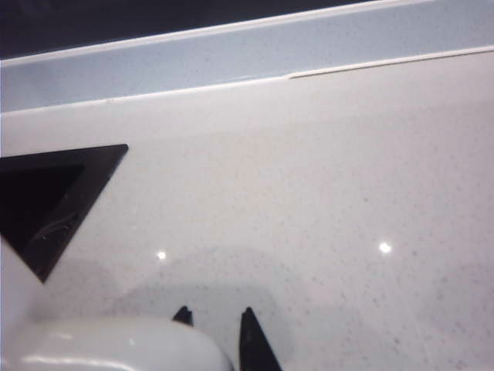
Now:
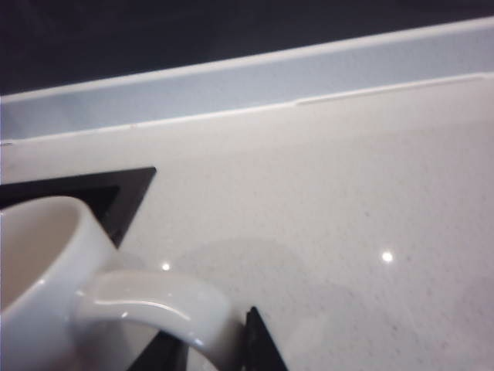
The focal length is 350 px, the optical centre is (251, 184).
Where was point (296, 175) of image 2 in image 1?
[285, 155]
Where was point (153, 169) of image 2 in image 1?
[125, 146]
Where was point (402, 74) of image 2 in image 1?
[408, 45]
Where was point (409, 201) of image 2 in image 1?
[415, 184]
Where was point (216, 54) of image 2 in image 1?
[201, 20]
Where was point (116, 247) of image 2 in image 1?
[72, 234]
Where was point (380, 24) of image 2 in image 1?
out of view
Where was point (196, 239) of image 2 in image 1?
[164, 227]
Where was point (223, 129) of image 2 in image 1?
[207, 104]
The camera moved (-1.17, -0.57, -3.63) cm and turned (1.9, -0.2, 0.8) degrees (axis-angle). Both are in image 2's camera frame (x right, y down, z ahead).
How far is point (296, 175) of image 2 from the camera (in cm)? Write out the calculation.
Same point in image 1: (285, 155)
Lens distortion: small
Corrected for the turn = (285, 155) rotated by (-1.9, 0.2, -0.8) degrees = (286, 166)
Parallax in x = 286 - 296 = -10 px
Pixels from centre = 286 - 251 = 35 px
Depth = (focal length * move right - pixels from centre * move ahead) / parallax = (350 * (-1.17) - 35 * (-3.63)) / (-10) = (-409.5 - (-127.05)) / (-10) = -282.45 / (-10) = 28.2 cm
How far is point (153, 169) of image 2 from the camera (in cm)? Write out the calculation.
Same point in image 1: (125, 146)
Lens distortion: small
Corrected for the turn = (125, 146) rotated by (-1.9, 0.2, -0.8) degrees = (126, 159)
Parallax in x = 126 - 153 = -27 px
Pixels from centre = 126 - 251 = -125 px
Depth = (focal length * move right - pixels from centre * move ahead) / parallax = (350 * (-1.17) - (-125) * (-3.63)) / (-27) = (-409.5 - 453.75) / (-27) = -863.25 / (-27) = 32.0 cm
